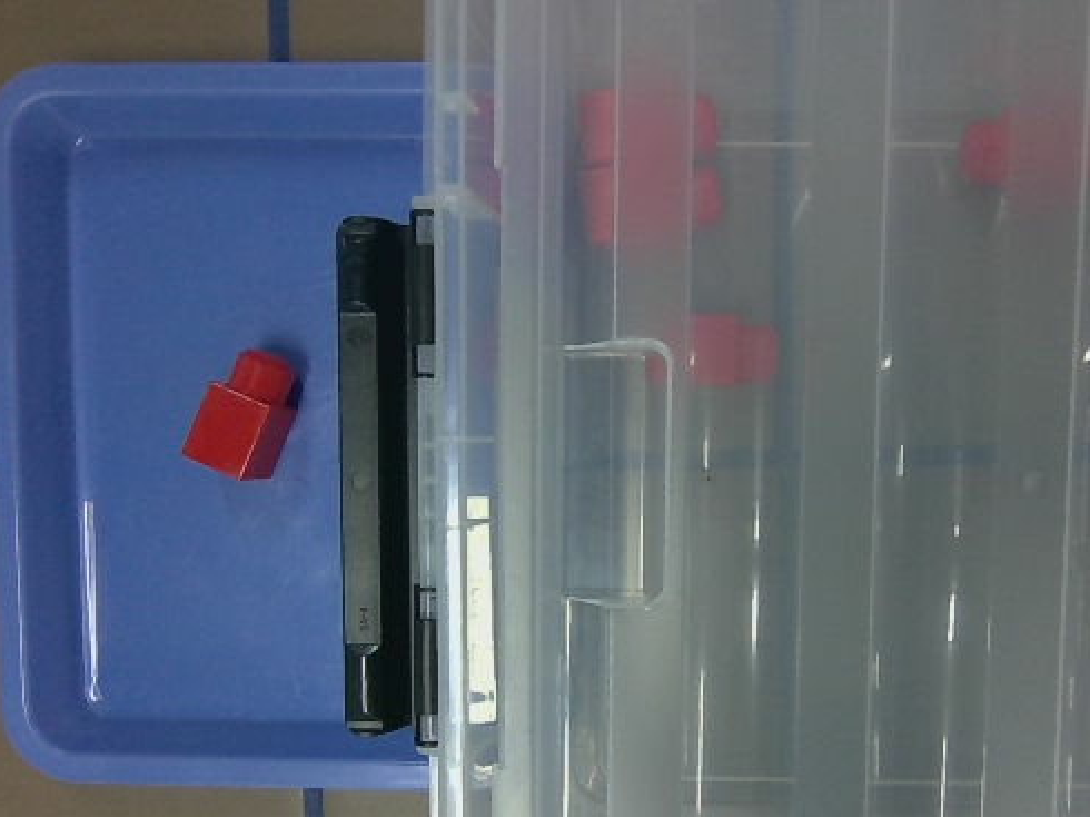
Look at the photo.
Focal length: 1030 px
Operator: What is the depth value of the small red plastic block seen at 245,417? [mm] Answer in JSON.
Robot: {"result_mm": 467}
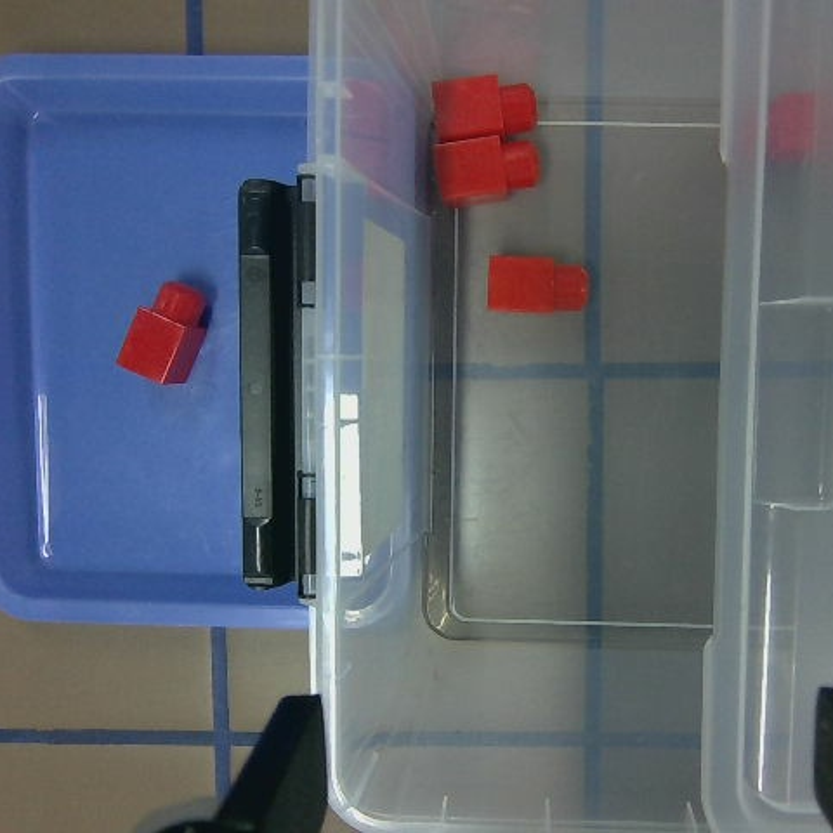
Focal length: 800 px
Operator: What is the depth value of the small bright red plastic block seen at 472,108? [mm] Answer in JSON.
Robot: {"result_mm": 442}
